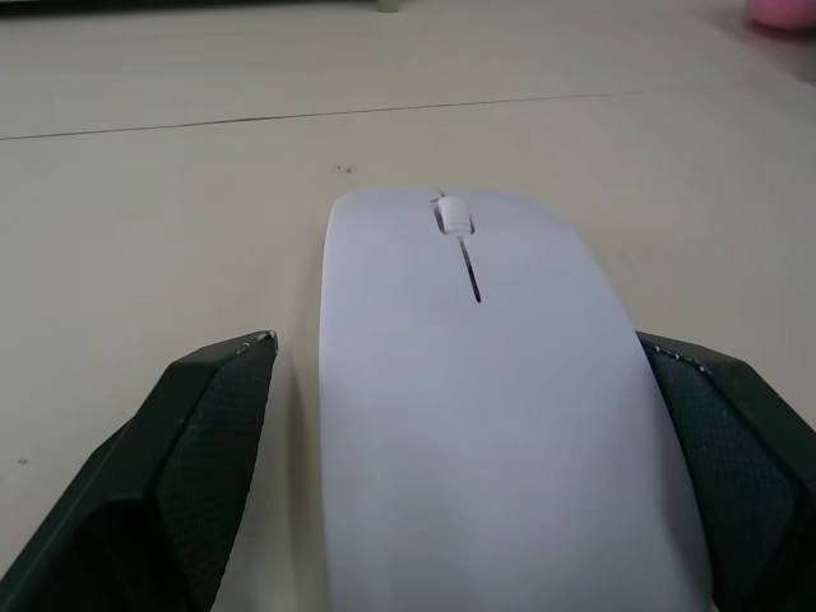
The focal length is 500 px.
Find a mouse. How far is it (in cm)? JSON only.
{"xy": [502, 466], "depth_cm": 7.6}
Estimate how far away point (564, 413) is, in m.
0.08
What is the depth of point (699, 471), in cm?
7.6
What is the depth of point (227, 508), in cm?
8.1
